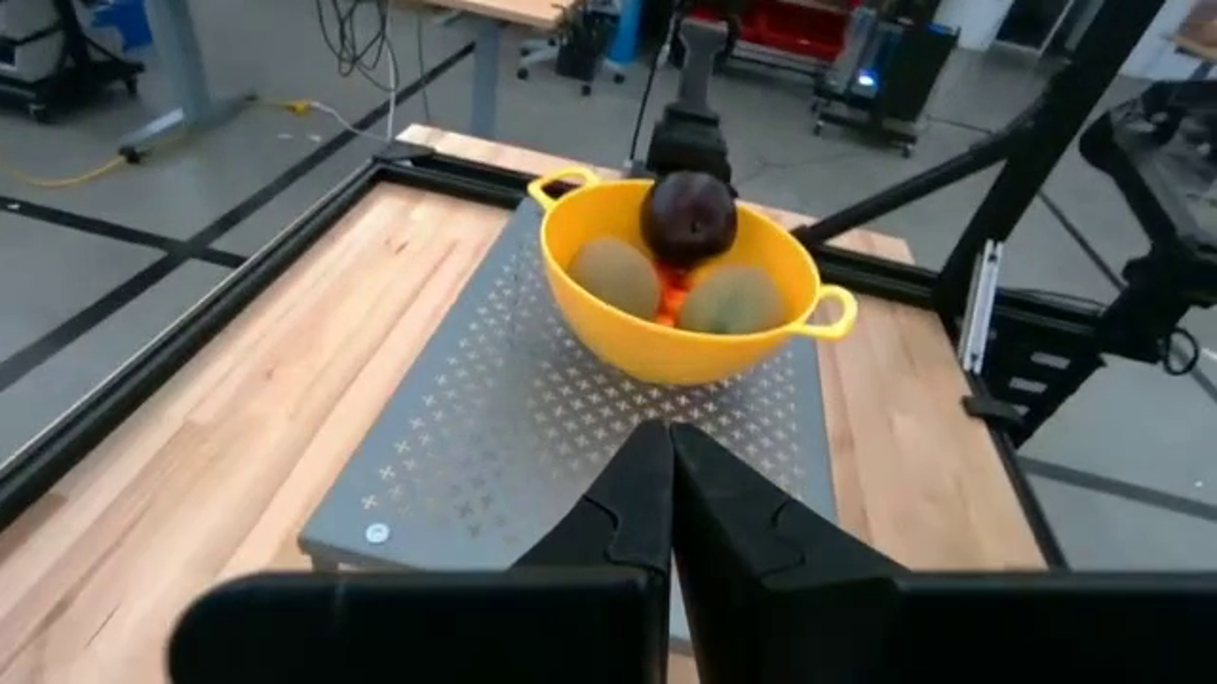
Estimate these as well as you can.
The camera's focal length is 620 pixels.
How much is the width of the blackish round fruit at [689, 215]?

Maybe 5.5 centimetres.

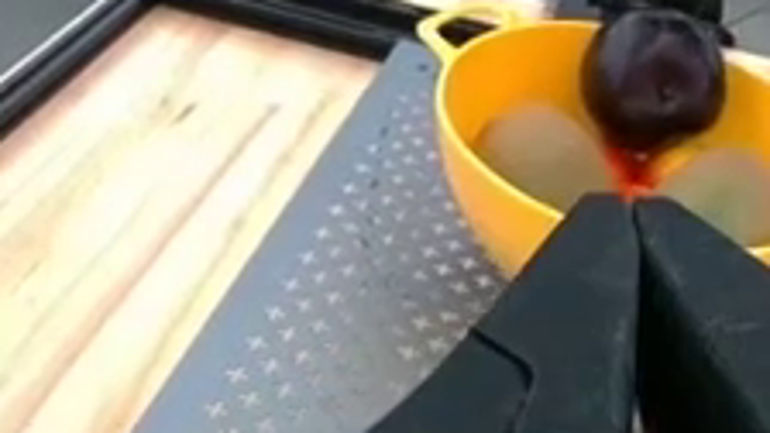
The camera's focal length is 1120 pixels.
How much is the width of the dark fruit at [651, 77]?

Maybe 5.4 centimetres.

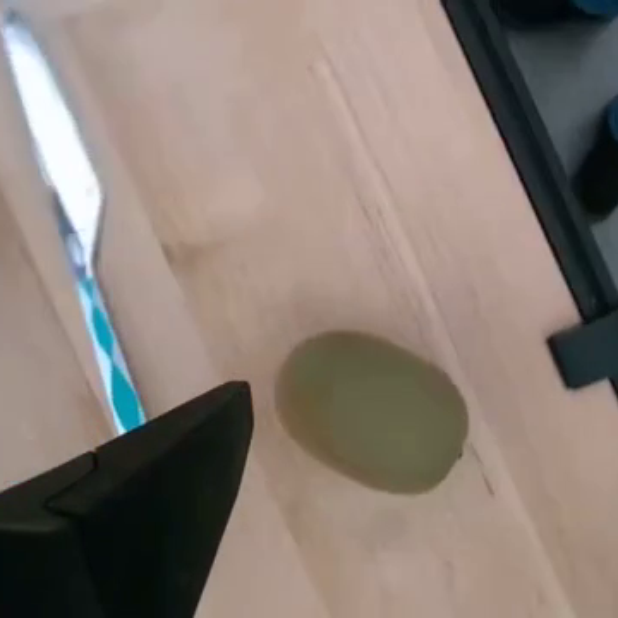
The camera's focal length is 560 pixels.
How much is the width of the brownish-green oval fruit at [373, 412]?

Maybe 4.6 centimetres.

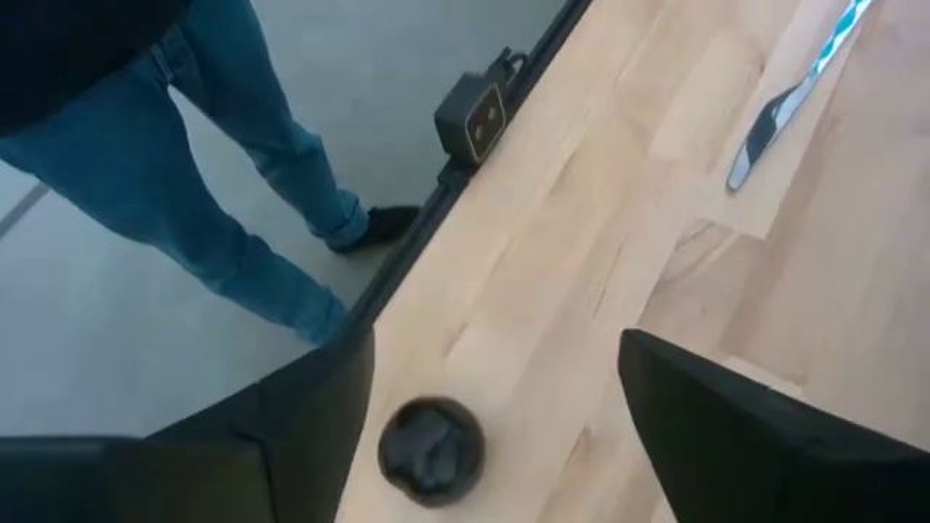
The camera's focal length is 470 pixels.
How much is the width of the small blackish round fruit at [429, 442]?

Maybe 5.3 centimetres.

